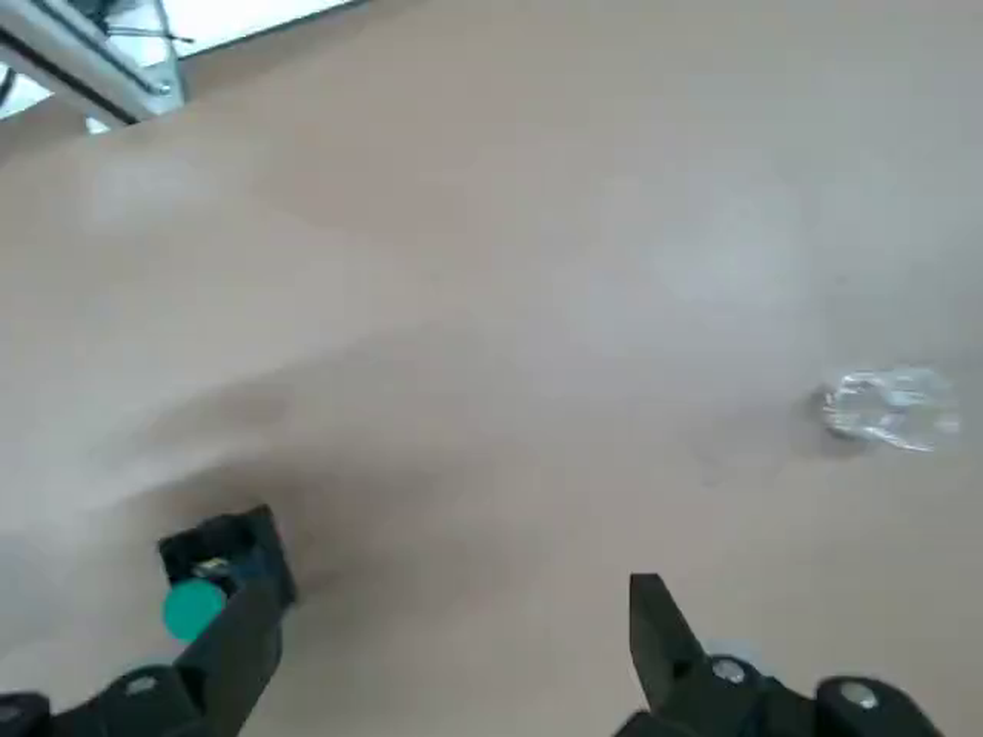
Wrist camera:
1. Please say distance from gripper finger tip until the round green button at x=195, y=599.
29.7 cm
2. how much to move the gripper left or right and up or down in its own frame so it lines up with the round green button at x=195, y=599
left: 18.1 cm / down: 11.5 cm
